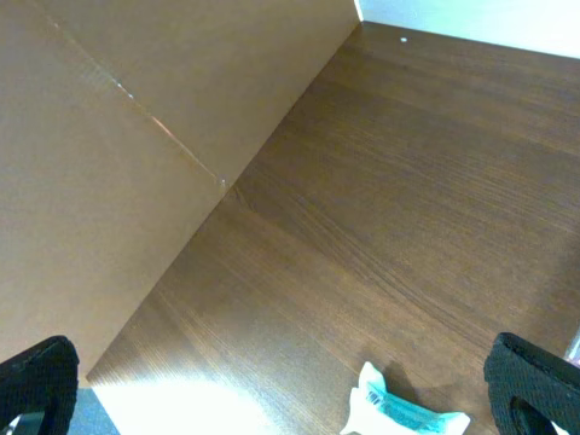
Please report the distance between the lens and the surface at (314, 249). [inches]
22.6 inches from the camera.
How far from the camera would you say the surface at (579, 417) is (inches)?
Its depth is about 2.6 inches.
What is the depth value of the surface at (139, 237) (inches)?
Approximately 24.0 inches.
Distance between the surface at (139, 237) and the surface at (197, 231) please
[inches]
Roughly 4.1 inches.
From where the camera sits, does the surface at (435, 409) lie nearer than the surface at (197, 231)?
yes
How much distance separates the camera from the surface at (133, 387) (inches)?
I'd estimate 23.6 inches.
